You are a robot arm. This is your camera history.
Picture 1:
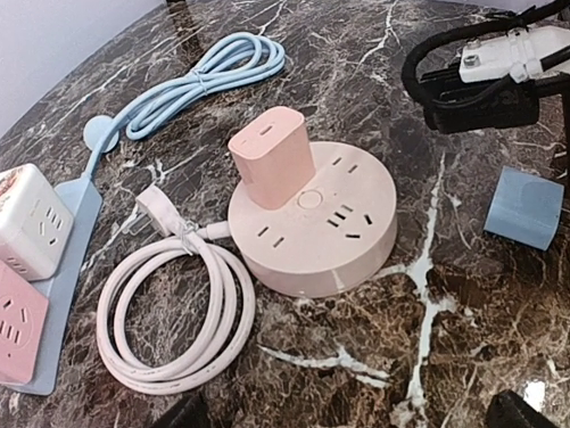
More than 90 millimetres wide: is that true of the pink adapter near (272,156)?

Nope

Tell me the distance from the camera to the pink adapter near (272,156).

It's about 198 millimetres away.

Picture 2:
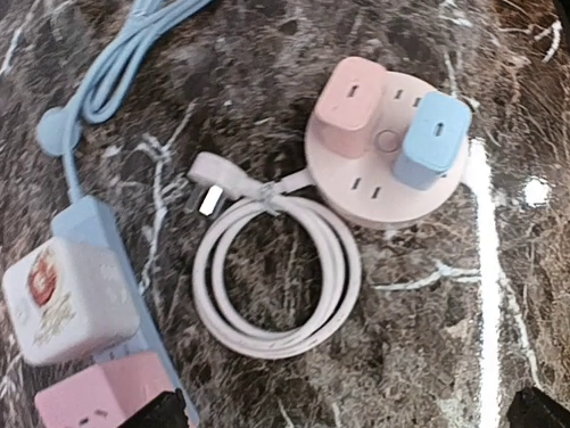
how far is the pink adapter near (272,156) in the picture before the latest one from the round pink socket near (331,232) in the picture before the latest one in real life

roughly 51 millimetres

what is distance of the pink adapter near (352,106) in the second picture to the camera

I'd say 194 millimetres.

